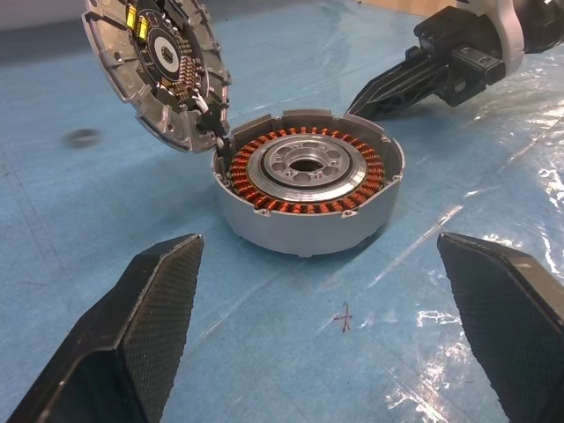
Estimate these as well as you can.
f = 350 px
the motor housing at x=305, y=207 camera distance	153 millimeters
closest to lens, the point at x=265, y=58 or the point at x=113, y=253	the point at x=113, y=253
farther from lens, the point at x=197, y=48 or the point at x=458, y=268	the point at x=197, y=48
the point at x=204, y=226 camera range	183 millimeters
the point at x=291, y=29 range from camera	486 millimeters
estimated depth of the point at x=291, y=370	126 millimeters
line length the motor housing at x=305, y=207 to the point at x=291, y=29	420 millimeters
